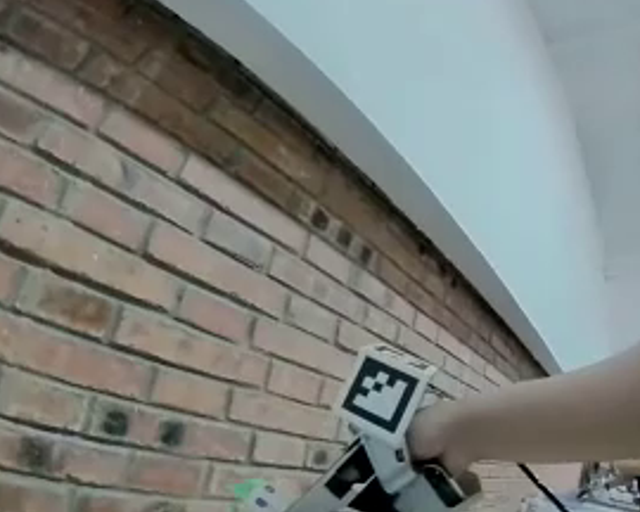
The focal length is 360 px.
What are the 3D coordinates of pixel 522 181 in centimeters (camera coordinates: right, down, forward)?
(66.2, -27.2, 110.4)

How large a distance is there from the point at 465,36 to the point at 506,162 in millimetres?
371

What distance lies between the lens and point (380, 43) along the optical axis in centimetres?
61.1

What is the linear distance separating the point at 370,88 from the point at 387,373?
1.559 ft

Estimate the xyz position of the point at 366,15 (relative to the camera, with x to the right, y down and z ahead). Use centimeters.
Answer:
(7.3, -42.4, 59.2)

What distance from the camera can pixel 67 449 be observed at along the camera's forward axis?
13.48 inches

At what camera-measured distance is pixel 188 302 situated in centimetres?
48.7

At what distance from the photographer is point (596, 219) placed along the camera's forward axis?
274.8 cm

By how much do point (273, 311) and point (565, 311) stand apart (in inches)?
61.88

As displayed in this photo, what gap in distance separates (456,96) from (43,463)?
3.305 ft

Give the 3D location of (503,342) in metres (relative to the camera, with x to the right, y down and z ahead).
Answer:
(0.722, 0.318, 1.264)

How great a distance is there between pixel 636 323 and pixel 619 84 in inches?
109.53

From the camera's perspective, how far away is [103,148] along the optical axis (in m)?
0.438

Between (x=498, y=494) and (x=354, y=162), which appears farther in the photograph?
(x=498, y=494)

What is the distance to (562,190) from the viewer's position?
161.9cm

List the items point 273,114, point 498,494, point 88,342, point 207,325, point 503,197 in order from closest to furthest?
point 88,342
point 207,325
point 273,114
point 503,197
point 498,494

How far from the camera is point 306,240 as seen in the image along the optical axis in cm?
64.9

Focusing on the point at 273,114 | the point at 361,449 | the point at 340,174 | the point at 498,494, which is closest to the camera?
the point at 361,449

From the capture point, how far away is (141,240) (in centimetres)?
45.7

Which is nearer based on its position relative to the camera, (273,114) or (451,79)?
(273,114)

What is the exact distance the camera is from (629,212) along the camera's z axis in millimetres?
2509

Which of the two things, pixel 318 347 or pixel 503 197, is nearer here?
pixel 318 347

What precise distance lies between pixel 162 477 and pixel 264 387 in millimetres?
207
